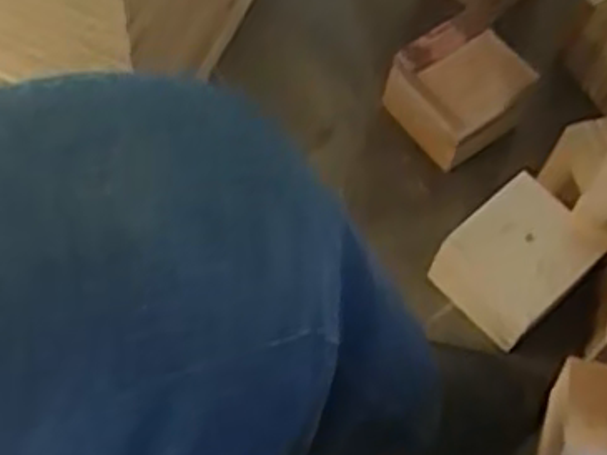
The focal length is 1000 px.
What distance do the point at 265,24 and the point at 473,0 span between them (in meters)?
0.276

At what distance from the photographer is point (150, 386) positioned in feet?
0.900

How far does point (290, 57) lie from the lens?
1.258m

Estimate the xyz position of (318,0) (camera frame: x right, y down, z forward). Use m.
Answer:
(0.018, -0.279, 1.230)

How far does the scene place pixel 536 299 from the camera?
81.3cm

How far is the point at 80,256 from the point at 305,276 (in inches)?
2.92

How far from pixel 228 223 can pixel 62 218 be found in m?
0.048

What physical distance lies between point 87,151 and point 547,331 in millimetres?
677

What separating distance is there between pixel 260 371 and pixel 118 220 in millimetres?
64

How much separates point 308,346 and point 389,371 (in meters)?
0.216

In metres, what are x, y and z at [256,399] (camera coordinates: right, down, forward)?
(-0.014, 0.053, 0.310)

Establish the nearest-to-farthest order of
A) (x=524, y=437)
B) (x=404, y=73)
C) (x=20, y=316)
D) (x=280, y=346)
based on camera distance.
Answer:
(x=20, y=316), (x=280, y=346), (x=524, y=437), (x=404, y=73)

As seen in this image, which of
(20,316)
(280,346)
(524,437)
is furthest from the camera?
(524,437)

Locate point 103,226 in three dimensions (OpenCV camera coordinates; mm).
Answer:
(-55, 0, 275)

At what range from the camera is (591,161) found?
0.789m

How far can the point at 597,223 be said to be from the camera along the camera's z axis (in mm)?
778

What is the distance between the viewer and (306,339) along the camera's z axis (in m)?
0.323

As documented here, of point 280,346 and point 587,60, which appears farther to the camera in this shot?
point 587,60

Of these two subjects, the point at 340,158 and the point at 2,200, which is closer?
the point at 2,200

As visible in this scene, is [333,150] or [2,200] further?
[333,150]

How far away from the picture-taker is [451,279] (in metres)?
0.847

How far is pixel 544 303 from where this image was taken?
810mm

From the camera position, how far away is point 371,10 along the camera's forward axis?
1.256 metres
